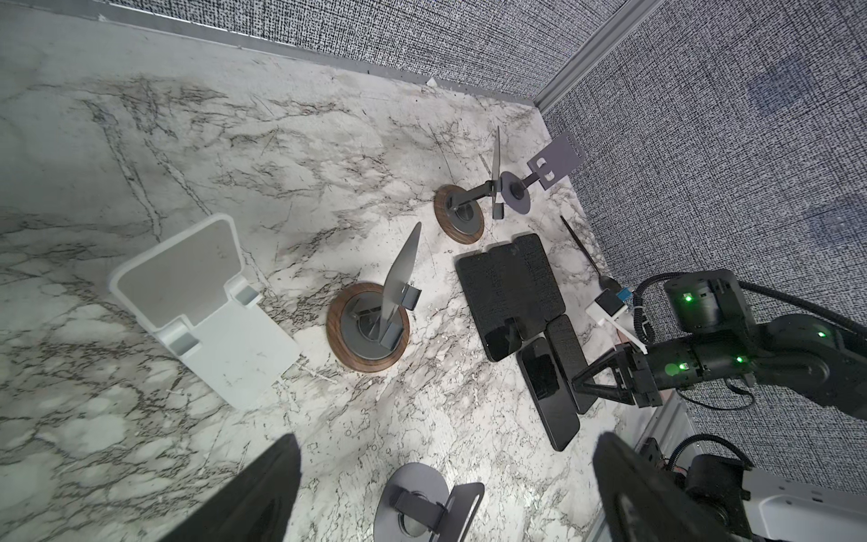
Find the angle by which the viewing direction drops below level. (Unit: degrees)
51
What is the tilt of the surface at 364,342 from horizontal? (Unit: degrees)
6
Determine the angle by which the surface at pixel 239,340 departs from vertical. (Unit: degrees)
89
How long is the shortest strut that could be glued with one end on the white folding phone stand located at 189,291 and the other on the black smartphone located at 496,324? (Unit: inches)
9
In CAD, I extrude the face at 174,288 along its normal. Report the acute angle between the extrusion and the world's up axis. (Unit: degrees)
78
